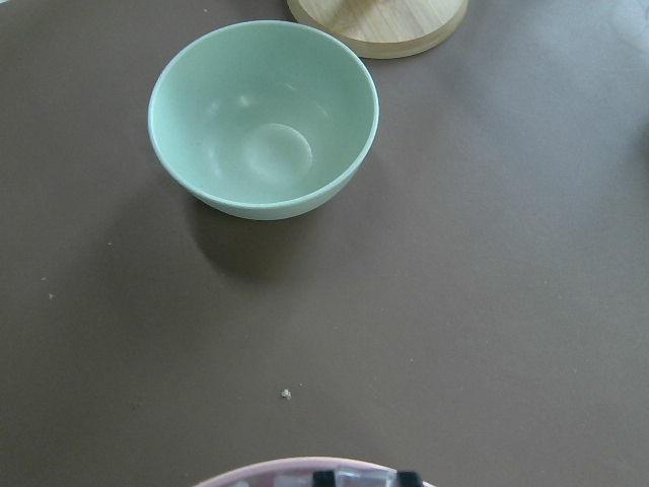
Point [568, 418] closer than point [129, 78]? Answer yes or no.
Yes.
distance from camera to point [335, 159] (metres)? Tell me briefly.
About 0.301 meters from the camera.
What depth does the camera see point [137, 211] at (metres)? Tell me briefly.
Close to 0.311 meters.
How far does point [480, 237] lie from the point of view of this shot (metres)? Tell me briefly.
0.306 meters or so.
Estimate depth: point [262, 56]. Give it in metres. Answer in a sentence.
It's about 0.307 meters away.
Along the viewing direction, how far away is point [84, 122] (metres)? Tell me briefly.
About 0.337 meters from the camera.
